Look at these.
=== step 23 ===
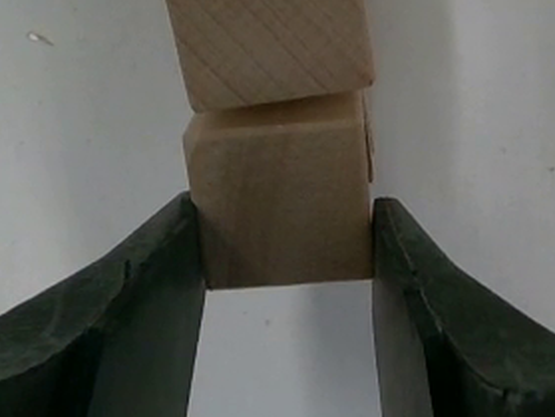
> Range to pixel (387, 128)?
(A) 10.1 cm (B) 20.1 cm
B
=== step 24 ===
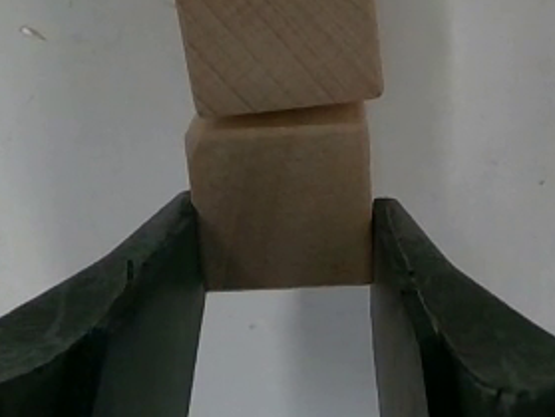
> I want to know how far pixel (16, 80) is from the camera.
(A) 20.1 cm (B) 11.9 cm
A
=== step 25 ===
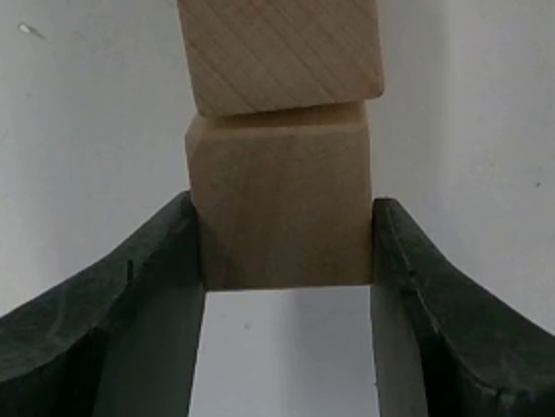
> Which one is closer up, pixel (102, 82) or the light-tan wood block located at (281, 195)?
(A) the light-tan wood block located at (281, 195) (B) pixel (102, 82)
A
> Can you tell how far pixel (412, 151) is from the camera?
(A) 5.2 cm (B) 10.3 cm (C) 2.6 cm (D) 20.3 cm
D
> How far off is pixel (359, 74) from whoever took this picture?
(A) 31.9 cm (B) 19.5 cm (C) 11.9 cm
C
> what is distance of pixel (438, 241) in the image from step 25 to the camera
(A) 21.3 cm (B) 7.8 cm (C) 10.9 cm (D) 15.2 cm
A
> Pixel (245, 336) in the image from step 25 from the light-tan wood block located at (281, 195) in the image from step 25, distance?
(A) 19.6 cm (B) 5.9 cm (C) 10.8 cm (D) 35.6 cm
C
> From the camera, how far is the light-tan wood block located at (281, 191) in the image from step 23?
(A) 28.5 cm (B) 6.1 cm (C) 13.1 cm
C
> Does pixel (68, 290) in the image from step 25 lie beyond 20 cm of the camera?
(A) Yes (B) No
B
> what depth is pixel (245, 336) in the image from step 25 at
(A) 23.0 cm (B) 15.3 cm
A
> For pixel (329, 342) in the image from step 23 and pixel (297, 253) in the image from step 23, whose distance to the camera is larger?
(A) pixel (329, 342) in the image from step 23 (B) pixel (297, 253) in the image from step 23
A
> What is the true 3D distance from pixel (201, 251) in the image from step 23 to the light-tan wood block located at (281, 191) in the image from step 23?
1.9 cm
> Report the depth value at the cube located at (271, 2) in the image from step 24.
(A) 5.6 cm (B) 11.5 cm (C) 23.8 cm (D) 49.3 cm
B
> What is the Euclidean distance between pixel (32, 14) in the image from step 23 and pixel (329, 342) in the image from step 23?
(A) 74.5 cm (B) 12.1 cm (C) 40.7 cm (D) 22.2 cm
B
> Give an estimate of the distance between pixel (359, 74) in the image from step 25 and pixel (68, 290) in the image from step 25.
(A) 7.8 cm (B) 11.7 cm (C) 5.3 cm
C
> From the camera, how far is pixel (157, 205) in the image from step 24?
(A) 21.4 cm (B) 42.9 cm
A
